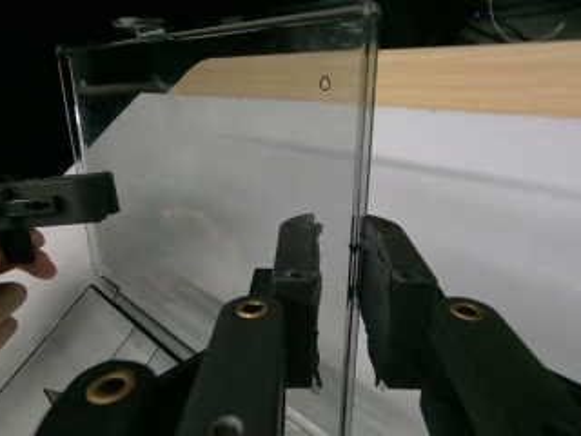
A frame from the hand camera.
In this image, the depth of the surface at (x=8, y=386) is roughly 0.212 metres.
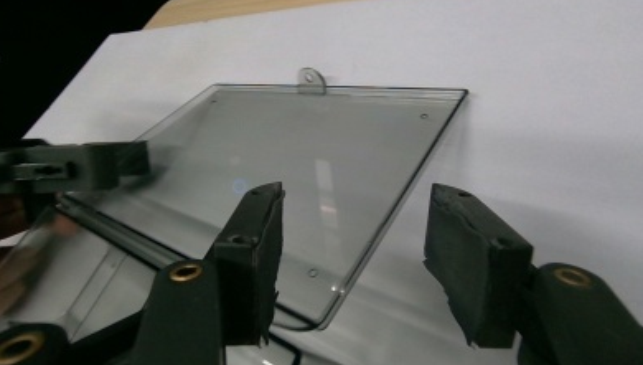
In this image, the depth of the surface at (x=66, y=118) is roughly 0.381 metres.
